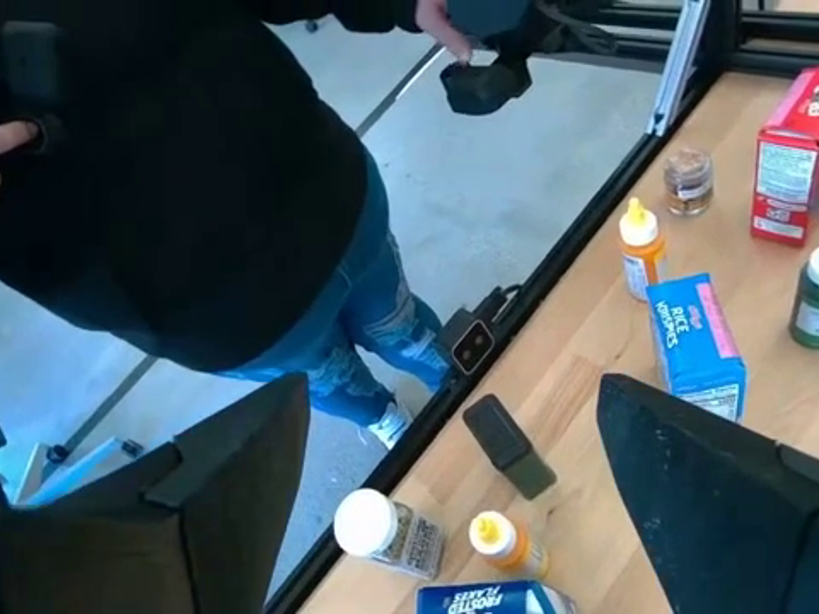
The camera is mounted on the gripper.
Is the red box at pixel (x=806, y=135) found on the right side of the jaws from the camera's view? True or false? True.
How far does the arm still need to advance before the fingertips are even with the red box in cm? 30.5 cm.
wrist camera: gripper needs up or down to point at the red box? Up.
